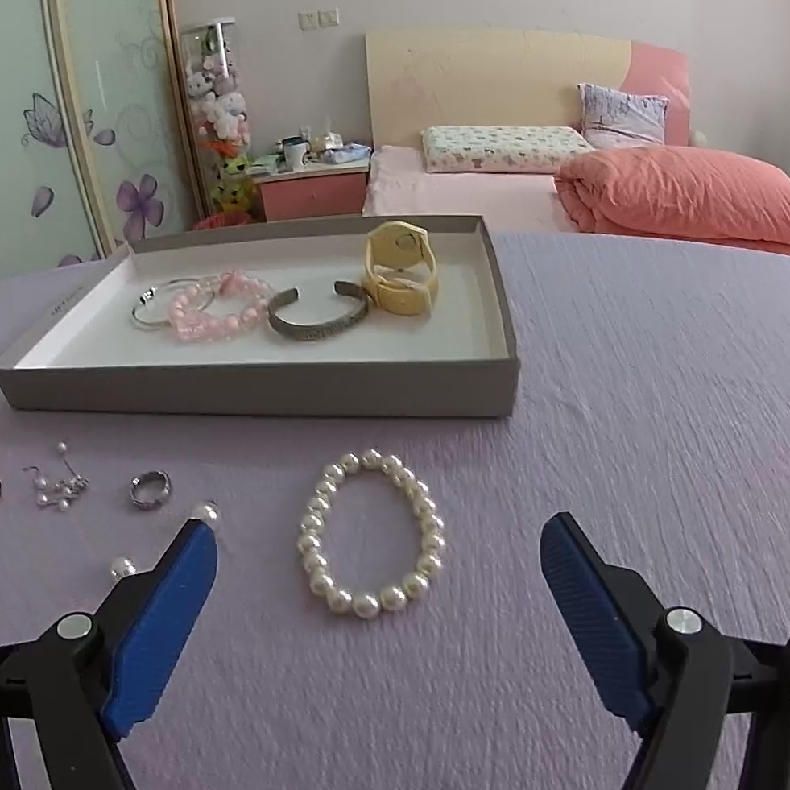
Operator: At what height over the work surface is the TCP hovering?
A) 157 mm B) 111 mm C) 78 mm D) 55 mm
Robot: D
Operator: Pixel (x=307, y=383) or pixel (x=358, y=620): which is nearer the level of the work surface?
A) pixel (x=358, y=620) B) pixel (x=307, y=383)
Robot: A
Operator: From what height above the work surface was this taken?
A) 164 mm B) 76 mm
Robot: A
